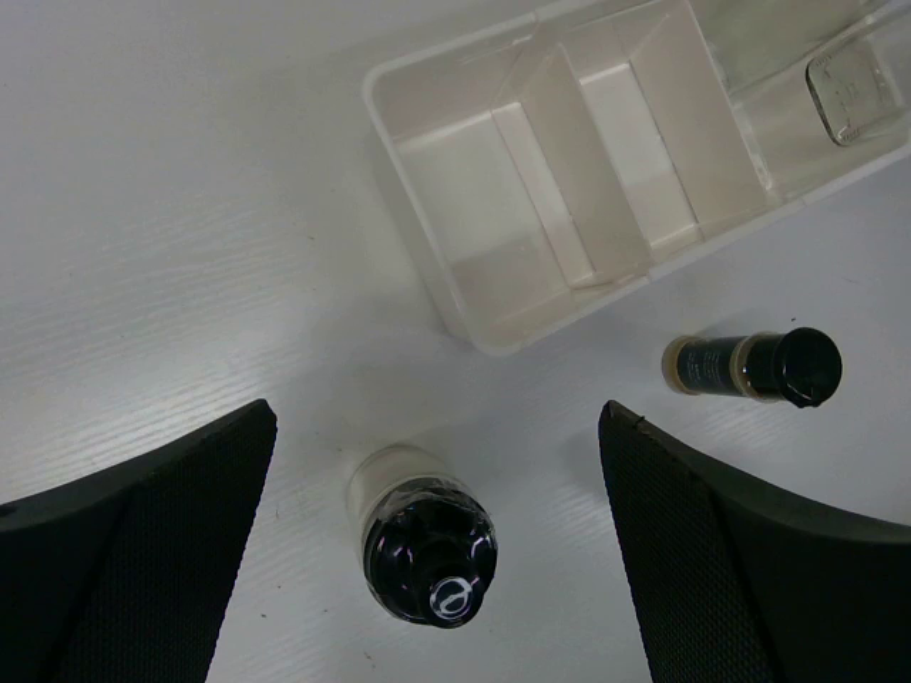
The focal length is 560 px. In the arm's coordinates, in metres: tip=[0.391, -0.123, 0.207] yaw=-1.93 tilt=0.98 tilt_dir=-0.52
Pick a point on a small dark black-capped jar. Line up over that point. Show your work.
Small dark black-capped jar: pixel (794, 366)
Spot straight below the gripper: (373, 398)
Offset right in the picture ≈ 0.203 m
Offset up in the picture ≈ 0.019 m
Picture right, in the arm's axes = (cos(yaw), sin(yaw)) = (cos(-1.93), sin(-1.93)) = (-0.352, -0.936)
Picture up, in the arm's axes = (-sin(yaw), cos(yaw)) = (0.936, -0.352)
Move = offset right × picture right + offset up × picture up = 0.203 × (-0.352, -0.936) + 0.019 × (0.936, -0.352) = (-0.054, -0.197) m
Target = tip + move = (0.391, -0.123) + (-0.054, -0.197) = (0.337, -0.320) m
Length of the move = √((-0.054)² + (-0.197)²) = 0.204 m
Lined up to begin with (within 0.02 m)? 0.204 ≥ 0.02, so no
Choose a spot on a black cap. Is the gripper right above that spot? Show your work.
Black cap: pixel (432, 554)
Spot straight below the gripper: (373, 398)
Offset right in the picture ≈ 0.014 m
Offset up in the picture ≈ -0.059 m
Picture right, in the arm's axes = (cos(yaw), sin(yaw)) = (cos(-1.93), sin(-1.93)) = (-0.352, -0.936)
Picture up, in the arm's axes = (-sin(yaw), cos(yaw)) = (0.936, -0.352)
Move = offset right × picture right + offset up × picture up = 0.014 × (-0.352, -0.936) + (-0.059) × (0.936, -0.352) = (-0.060, 0.008) m
Target = tip + move = (0.391, -0.123) + (-0.060, 0.008) = (0.331, -0.115) m
Length of the move = √((-0.060)² + 0.008²) = 0.061 m
Lined up (within 0.02 m)? 0.061 ≥ 0.02, so no
